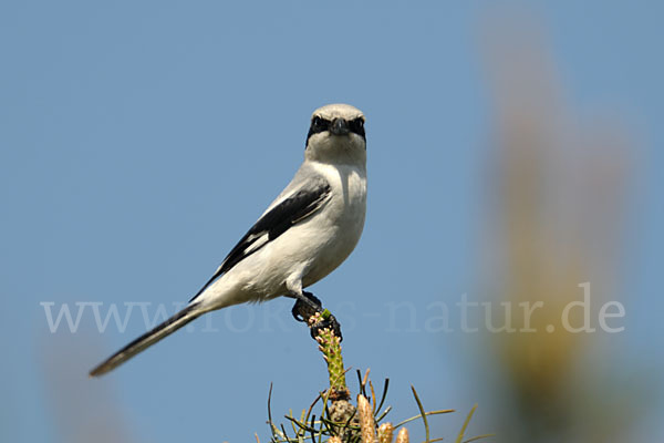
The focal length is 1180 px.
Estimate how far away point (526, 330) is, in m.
0.375
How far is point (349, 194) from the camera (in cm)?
70.9
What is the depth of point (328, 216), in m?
0.700
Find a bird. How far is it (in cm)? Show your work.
Location: (287, 233)
Edges: (101, 374), (364, 117)
Span in pixels = √((364 - 101)² + (374 - 117)²) = 368 px
Real span ≈ 22.0 cm
Depth = focal length × real span / span in pixels = 1180 × 22.0 / 368 = 70.5 cm
